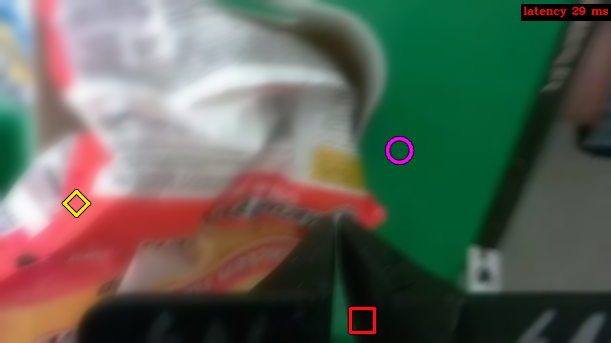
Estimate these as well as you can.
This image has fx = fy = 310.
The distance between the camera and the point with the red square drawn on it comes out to 7.5 centimeters.
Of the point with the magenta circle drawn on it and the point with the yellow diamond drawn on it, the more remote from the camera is the point with the magenta circle drawn on it.
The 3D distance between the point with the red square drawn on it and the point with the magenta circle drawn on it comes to 14.7 centimeters.
